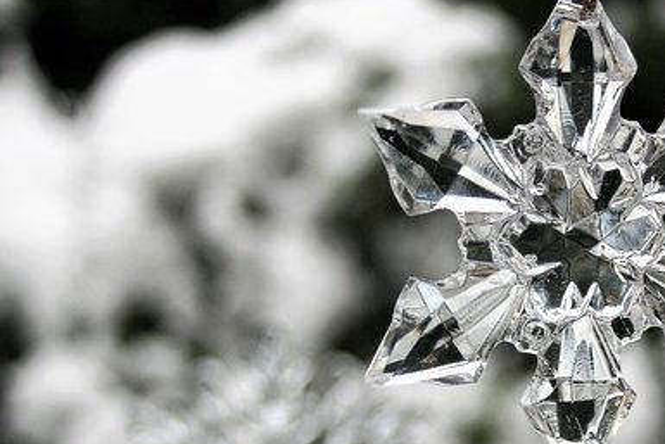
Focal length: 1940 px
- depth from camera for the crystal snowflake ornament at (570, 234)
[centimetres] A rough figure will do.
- 40 centimetres
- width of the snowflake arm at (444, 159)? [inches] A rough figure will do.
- 1 inch
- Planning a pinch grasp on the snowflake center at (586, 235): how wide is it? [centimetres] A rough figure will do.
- 3 centimetres
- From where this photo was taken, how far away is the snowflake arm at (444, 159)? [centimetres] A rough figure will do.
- 40 centimetres
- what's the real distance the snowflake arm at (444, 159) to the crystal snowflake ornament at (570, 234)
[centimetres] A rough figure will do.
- 3 centimetres
